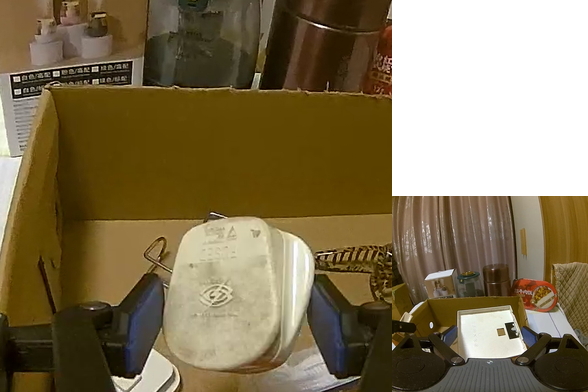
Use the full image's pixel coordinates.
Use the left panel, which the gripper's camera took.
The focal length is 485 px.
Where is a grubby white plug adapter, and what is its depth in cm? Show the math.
Location: (238, 294)
Edge pixels: (231, 372), (247, 217)
Size in pixels = √((247 − 231)² + (372 − 217)²) = 156 px
Actual size ≈ 4.8 cm
Depth = focal length × actual size / size in pixels = 485 × 4.8 / 156 = 14.9 cm
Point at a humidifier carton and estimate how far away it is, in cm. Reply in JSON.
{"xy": [69, 28], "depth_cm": 36.8}
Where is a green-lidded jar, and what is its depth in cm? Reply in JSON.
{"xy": [202, 22], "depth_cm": 41.3}
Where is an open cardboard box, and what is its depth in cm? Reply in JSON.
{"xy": [251, 145], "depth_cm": 35.9}
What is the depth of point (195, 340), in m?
0.137
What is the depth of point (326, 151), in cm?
37.5
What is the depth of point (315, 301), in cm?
13.5
